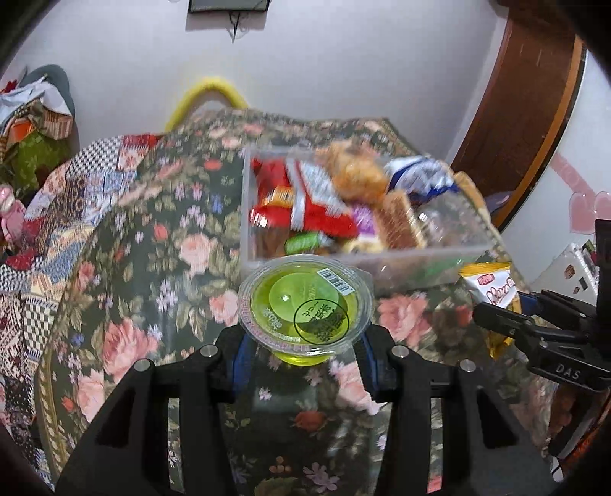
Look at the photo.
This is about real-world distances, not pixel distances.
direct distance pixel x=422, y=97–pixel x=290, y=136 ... 162.6 centimetres
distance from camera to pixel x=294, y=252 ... 18.3 centimetres
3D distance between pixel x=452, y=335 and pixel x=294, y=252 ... 18.0 centimetres
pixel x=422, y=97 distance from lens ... 136.1 centimetres
